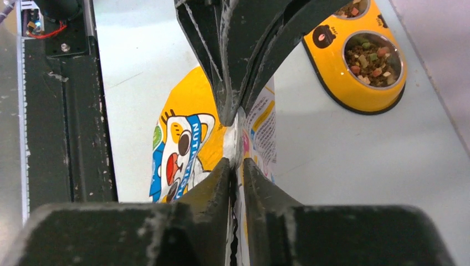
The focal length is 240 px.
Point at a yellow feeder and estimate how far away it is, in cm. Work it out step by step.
Position in the image: (341, 83)
Edges: (320, 82), (395, 42)
Span in the image = sqrt((395 - 320)**2 + (82 - 42)**2) = 85 px
Physical span ~ 18.7 cm
Depth = focal length * physical span / span in the image = 240 * 18.7 / 85 = 52.8 cm
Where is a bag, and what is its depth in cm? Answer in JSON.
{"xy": [183, 138], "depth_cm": 23.4}
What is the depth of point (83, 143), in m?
0.401
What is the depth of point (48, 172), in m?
0.378
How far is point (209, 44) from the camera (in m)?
0.129
